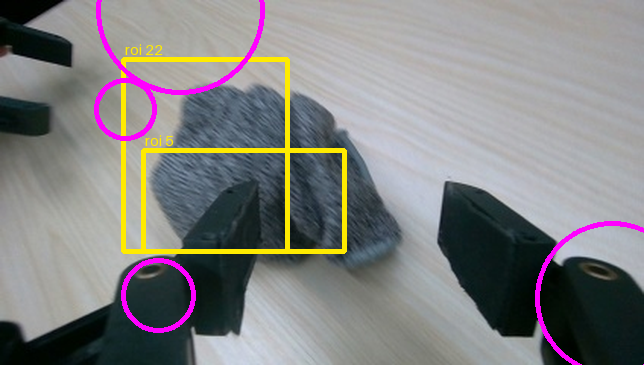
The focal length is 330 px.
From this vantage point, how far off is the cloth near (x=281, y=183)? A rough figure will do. roughly 16 centimeters
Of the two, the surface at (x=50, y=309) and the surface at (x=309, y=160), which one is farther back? the surface at (x=50, y=309)
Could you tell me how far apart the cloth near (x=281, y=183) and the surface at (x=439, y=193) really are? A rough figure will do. roughly 9 centimeters
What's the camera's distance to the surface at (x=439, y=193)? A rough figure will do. roughly 19 centimeters
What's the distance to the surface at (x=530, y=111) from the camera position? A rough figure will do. roughly 21 centimeters
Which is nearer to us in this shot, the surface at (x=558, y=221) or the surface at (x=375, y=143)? the surface at (x=558, y=221)
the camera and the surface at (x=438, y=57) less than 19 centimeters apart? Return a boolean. false
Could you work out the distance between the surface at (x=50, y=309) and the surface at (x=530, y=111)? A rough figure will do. roughly 32 centimeters
